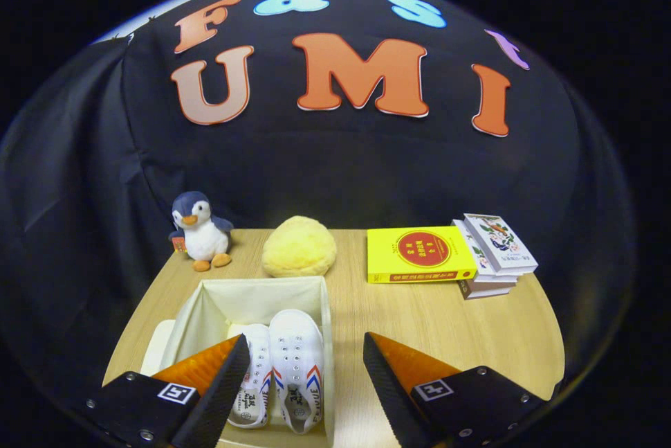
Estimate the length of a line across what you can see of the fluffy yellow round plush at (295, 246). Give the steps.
Actual size ≈ 16.1 cm
Edges: (262, 246), (336, 246)
Size in pixels = 336 - 262 = 74 px
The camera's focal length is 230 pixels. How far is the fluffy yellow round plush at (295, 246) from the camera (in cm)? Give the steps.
Depth = focal length × actual size / size in pixels = 230 × 16.1 / 74 = 50.0 cm
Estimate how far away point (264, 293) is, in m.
0.327
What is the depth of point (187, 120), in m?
0.578
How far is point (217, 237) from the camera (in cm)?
54.1
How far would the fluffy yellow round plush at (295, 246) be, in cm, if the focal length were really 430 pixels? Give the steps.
Depth = focal length × actual size / size in pixels = 430 × 16.1 / 74 = 93.6 cm
